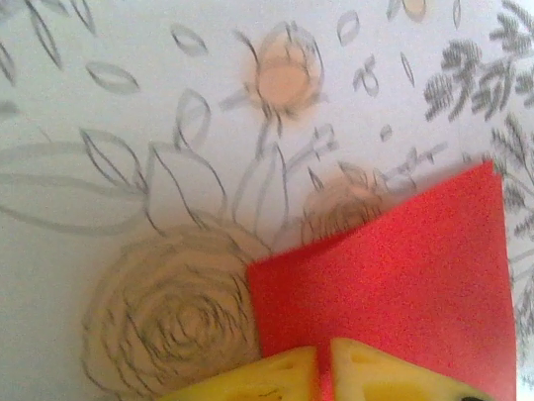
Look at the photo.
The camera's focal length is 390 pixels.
Query: what correction lines the end effector up with the red paper located at column 410, row 284? horizontal and vertical
Result: 2.6 cm right, then 0.5 cm up.
Query: From the fingertips, how far forward (along the gripper axis) is the red paper located at column 410, row 284?
Result: Approx. 2.4 cm.
